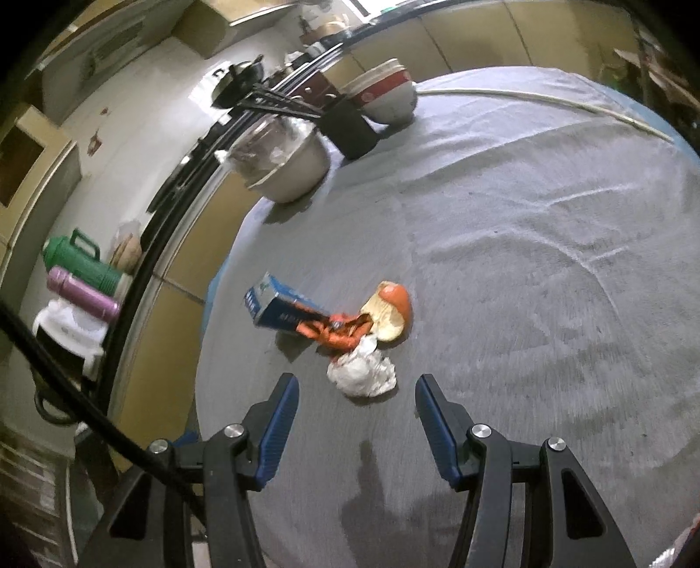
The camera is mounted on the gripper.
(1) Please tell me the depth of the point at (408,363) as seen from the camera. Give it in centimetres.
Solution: 20.7 centimetres
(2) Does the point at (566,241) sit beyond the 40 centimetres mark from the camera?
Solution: No
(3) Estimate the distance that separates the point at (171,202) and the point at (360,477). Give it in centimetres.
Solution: 71.2 centimetres
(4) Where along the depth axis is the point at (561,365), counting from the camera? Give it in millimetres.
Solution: 137 millimetres
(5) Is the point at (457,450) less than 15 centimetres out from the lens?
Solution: Yes
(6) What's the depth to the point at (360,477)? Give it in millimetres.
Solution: 184 millimetres
